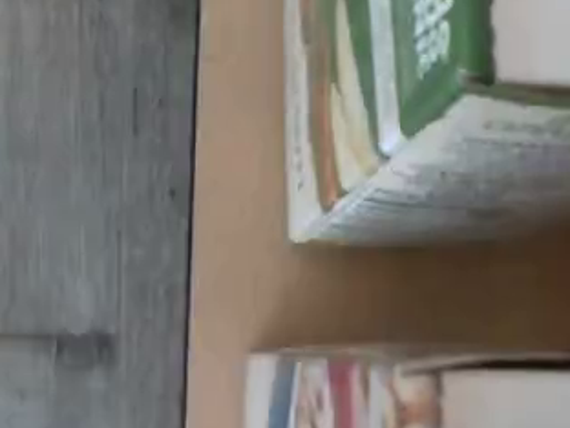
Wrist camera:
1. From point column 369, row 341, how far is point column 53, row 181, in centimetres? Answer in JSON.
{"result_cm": 14.7}
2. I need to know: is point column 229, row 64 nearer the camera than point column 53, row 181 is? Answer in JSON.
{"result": true}
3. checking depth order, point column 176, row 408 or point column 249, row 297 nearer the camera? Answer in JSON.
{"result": "point column 249, row 297"}
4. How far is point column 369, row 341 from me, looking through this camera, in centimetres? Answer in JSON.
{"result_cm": 33.0}
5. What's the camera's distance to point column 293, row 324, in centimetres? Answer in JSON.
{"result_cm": 33.1}
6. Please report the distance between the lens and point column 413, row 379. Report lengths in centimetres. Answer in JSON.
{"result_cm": 13.0}
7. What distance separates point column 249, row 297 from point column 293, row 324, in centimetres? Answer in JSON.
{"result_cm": 1.6}
